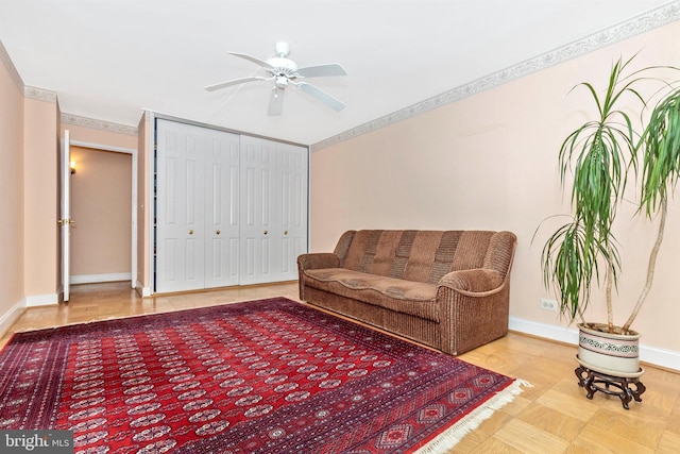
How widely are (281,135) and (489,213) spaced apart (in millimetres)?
3667

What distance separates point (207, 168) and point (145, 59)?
2009 millimetres

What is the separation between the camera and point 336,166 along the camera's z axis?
5.38m

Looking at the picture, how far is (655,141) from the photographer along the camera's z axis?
159cm

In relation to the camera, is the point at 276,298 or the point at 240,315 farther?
the point at 276,298

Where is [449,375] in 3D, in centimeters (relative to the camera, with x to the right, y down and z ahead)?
(70, 95, 203)

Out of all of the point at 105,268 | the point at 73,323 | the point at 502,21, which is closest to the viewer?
the point at 502,21

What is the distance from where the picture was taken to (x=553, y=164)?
2748 mm

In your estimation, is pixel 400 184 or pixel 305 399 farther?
pixel 400 184

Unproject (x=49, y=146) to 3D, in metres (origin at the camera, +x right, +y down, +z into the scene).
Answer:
(-3.57, -0.99, 3.91)

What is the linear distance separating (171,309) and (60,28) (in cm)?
283

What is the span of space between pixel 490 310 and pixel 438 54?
2.28 metres

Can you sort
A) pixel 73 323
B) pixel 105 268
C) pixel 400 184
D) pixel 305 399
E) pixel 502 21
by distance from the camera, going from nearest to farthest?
pixel 305 399, pixel 502 21, pixel 73 323, pixel 400 184, pixel 105 268

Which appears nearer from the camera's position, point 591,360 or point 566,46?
point 591,360

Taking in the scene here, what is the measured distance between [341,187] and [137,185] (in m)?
3.24

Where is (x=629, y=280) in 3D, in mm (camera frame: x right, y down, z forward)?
(2154, 395, 2363)

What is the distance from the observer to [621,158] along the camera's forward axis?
2.37m

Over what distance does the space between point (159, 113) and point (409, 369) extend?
4548 mm

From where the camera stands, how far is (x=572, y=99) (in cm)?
265

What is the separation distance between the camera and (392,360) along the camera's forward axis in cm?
227

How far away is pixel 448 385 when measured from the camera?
6.23 feet

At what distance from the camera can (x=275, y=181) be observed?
5.64 metres

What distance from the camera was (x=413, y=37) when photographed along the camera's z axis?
262cm
